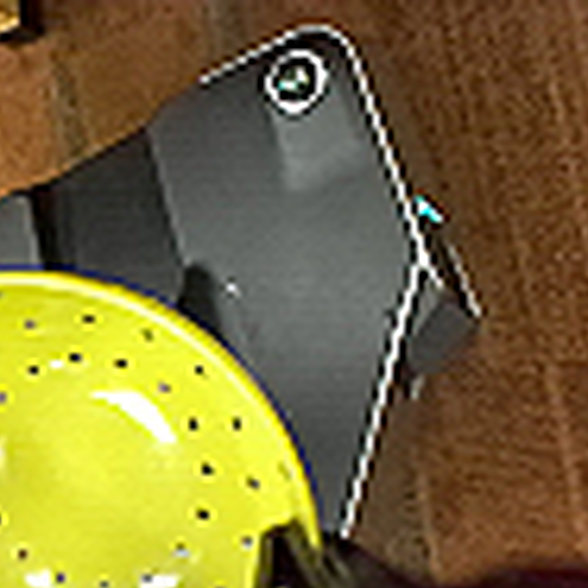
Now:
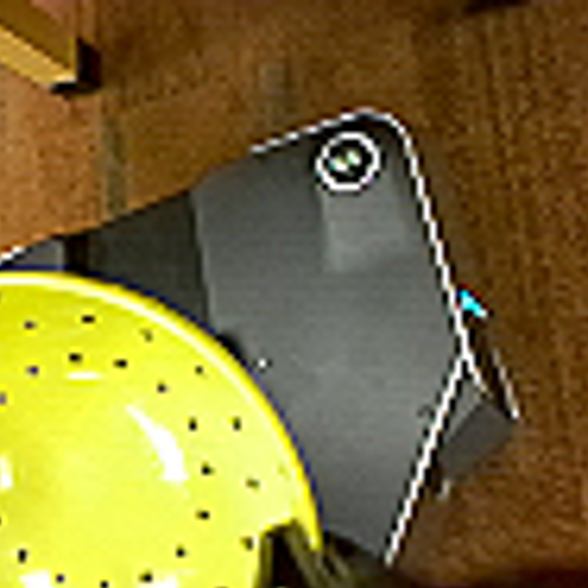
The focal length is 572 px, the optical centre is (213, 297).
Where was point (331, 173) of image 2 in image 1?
[281, 94]
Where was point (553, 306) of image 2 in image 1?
[509, 204]
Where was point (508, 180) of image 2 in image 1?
[458, 84]
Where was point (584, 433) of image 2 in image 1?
[545, 320]
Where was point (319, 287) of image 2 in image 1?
[279, 210]
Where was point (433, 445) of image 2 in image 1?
[397, 345]
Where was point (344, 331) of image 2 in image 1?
[307, 250]
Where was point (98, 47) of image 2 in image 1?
out of view
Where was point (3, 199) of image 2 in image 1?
out of view
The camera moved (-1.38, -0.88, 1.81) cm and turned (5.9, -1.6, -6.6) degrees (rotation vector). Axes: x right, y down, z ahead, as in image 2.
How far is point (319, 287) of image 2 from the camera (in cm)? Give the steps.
Match in image 1: (279, 210)
Lens distortion: small
Without the rotation = (279, 210) rotated by (-5.9, 1.6, 6.6) degrees = (301, 278)
Parallax in x = 301 − 319 = -18 px
Pixels from centre = 301 − 213 = 88 px
Depth = (focal length × move right − pixels from centre × move ahead) ÷ parallax = (572 × (-1.38) − 88 × 1.81) ÷ (-18) = (-789.36 − 159.28) ÷ (-18) = -948.64 ÷ (-18) = 52.7 cm
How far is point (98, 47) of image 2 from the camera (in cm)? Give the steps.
Match in image 1: out of view, so can't triangulate
Estimated depth ≈ 104.3 cm
